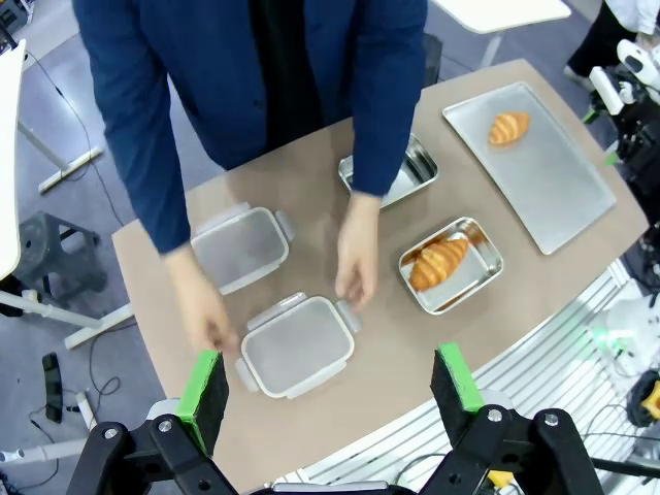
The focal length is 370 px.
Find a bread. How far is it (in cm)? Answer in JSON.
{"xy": [438, 260], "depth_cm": 66.0}
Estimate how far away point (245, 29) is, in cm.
45.8
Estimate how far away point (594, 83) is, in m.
0.428
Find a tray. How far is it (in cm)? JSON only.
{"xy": [558, 193], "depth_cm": 75.7}
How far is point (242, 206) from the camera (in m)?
0.737
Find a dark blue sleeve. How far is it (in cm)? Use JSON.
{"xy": [131, 92], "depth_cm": 45.4}
